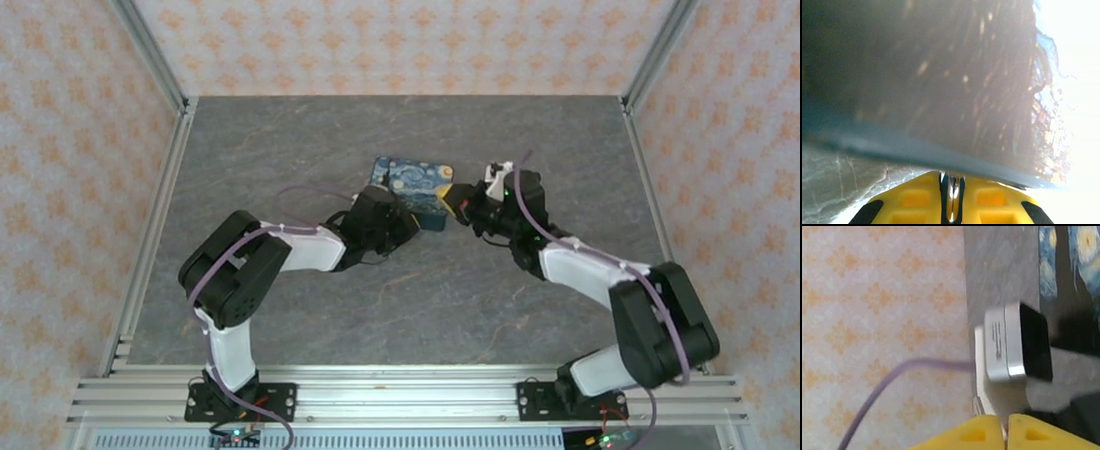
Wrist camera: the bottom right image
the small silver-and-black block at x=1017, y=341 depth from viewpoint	0.20 m
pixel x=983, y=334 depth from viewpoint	0.22 m
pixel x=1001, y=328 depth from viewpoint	0.21 m
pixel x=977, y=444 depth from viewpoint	0.08 m
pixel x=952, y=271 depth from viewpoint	0.81 m
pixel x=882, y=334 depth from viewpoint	0.77 m
